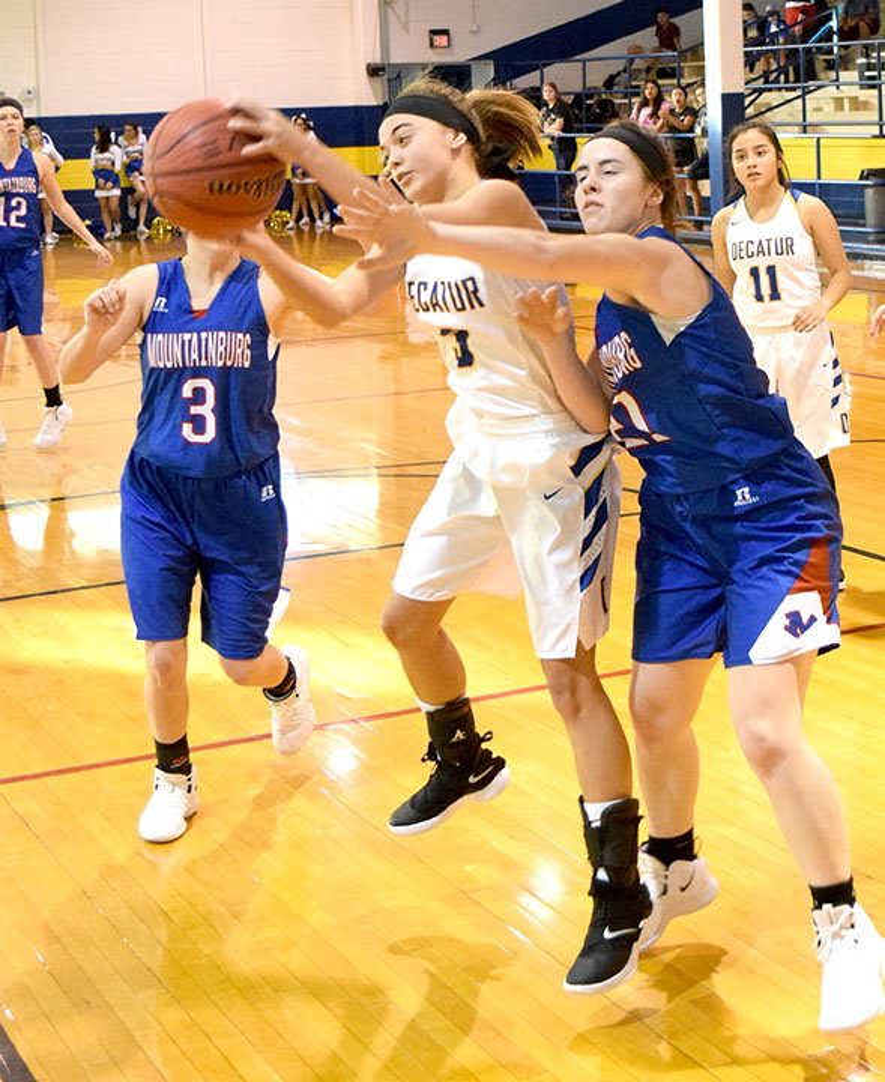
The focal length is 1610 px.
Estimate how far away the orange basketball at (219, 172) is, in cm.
288.1
